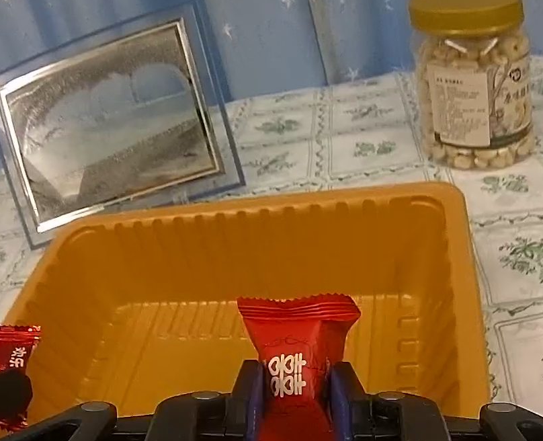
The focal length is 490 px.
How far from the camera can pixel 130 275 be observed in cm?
34.5

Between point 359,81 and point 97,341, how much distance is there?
472mm

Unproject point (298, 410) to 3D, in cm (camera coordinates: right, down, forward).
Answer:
(0.7, 5.0, 12.6)

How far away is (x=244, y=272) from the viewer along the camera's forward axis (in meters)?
0.321

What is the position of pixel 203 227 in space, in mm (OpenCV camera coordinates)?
(-42, 4, 312)

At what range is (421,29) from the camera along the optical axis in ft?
1.188

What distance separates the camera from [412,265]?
11.28 inches

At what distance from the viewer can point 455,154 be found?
1.295ft

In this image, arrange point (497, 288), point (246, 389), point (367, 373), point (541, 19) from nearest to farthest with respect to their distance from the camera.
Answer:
point (246, 389) → point (367, 373) → point (497, 288) → point (541, 19)

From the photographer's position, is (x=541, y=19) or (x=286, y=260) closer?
(x=286, y=260)

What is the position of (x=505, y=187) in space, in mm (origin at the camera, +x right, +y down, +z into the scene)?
(181, -27, 361)

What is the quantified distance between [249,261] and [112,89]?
0.216m

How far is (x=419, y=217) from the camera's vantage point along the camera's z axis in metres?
0.272

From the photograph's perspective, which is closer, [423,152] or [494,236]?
[494,236]

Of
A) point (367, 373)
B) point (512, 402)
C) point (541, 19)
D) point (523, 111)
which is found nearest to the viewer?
point (512, 402)

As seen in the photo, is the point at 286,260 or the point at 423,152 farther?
the point at 423,152

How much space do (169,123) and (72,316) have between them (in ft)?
0.622

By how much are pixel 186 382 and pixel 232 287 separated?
0.071 meters

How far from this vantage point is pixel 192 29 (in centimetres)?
41.1

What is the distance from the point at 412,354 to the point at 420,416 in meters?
0.193

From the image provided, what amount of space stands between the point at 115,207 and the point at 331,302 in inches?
13.16

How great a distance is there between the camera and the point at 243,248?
31.1 cm

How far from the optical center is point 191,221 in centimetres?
31.2
